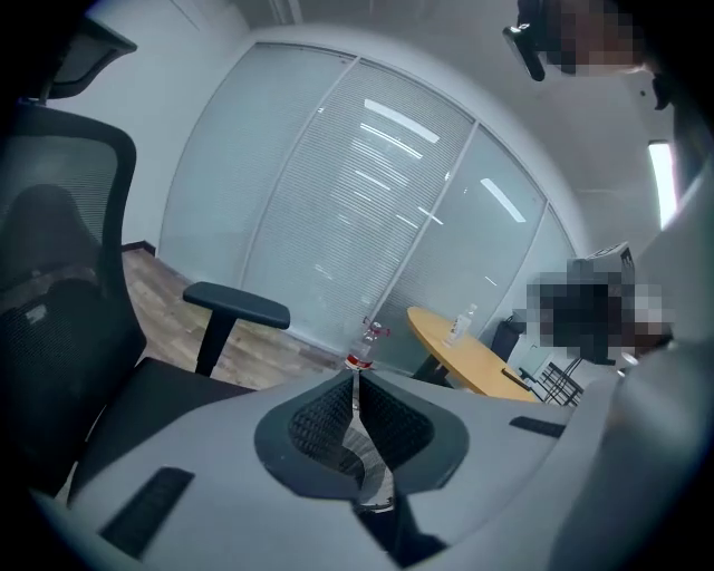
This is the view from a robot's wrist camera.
Is the distance from the camera to pixel x=452, y=291 greater than the distance to pixel x=398, y=137? Reply YES or NO.
YES
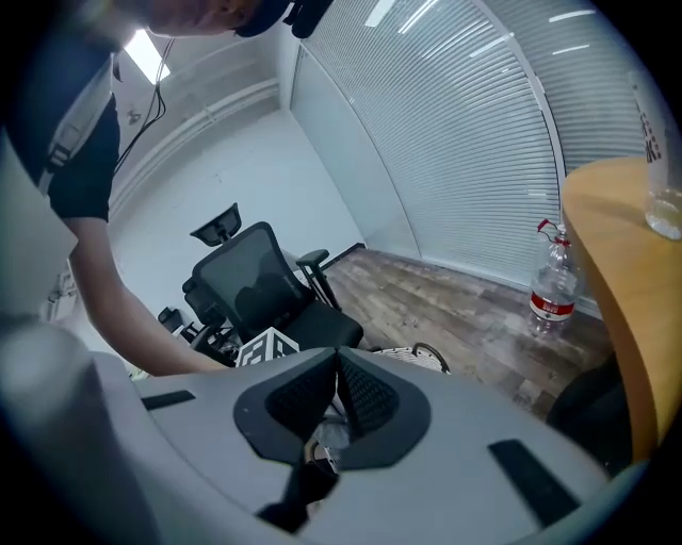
Is the distance from the camera to pixel x=356, y=245 greater than the distance to pixel x=195, y=233? Reply YES or NO.
YES
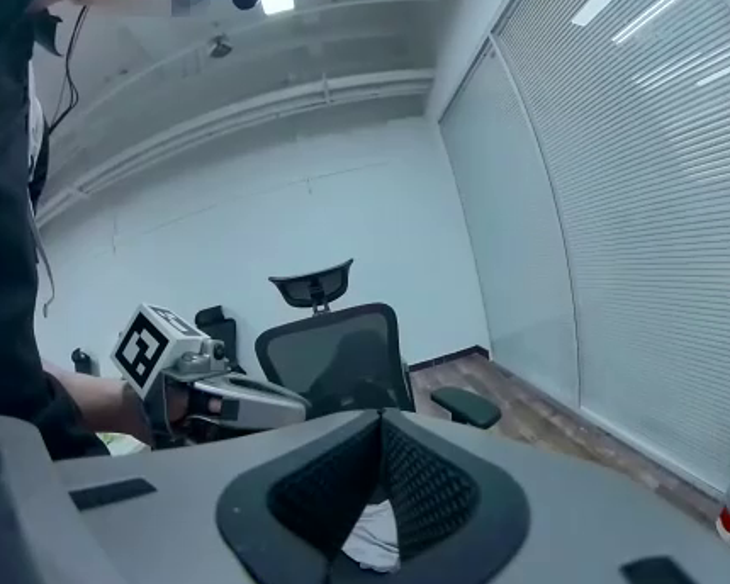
Is the distance from the camera to pixel x=370, y=345 greater than the distance to pixel x=557, y=406? Reply YES or NO.
NO
